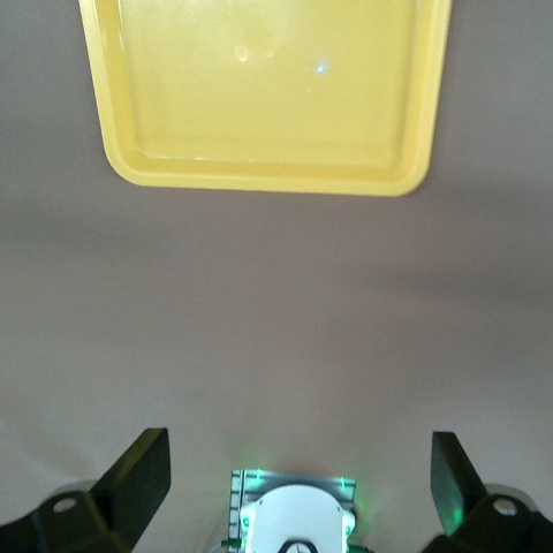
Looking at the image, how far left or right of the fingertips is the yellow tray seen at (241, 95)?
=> left: 3.2 in
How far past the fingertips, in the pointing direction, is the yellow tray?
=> 12.6 in
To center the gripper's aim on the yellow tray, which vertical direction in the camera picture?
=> up
